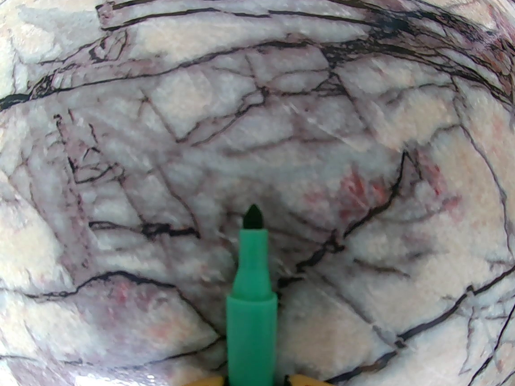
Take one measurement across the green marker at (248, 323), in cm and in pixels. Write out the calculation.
Actual span: about 1.4 cm
Edges: (226, 323), (276, 323)
Span in pixels = 276 - 226 = 50 px
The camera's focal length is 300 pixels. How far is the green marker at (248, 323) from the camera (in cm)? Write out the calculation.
Depth = focal length * actual span / span in pixels = 300 * 1.4 / 50 = 8.4 cm
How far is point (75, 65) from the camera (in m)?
0.088
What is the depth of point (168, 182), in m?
0.091
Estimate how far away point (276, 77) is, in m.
0.093
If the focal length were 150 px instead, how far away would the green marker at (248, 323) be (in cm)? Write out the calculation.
Depth = focal length * actual span / span in pixels = 150 * 1.4 / 50 = 4.2 cm
